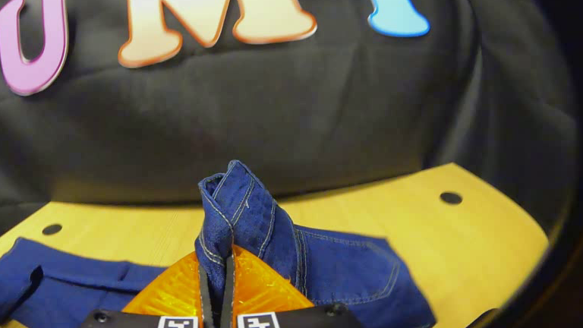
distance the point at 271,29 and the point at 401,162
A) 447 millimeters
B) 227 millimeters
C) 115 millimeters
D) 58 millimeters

A

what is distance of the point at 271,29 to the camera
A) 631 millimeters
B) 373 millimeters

B

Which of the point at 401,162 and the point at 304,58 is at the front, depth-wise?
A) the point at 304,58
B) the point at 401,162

A

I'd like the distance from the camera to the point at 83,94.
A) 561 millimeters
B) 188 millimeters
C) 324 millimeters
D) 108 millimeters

C

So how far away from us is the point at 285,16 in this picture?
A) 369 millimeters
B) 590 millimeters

A

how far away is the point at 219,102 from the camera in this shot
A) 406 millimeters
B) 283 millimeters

A

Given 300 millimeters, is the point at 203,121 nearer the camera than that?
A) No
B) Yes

A

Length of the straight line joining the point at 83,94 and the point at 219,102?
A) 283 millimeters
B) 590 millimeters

A

